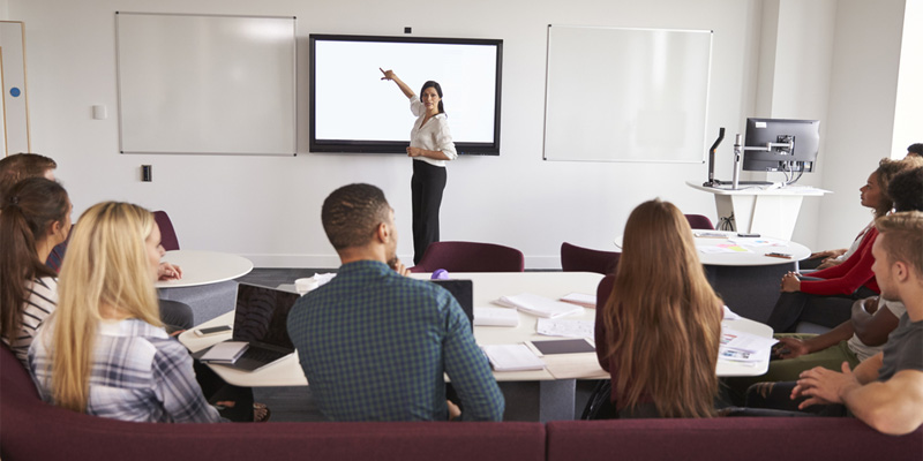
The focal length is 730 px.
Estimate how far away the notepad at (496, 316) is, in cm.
263.0
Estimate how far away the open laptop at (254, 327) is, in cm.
231.8
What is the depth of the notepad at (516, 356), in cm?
223.9
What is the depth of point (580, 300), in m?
2.950
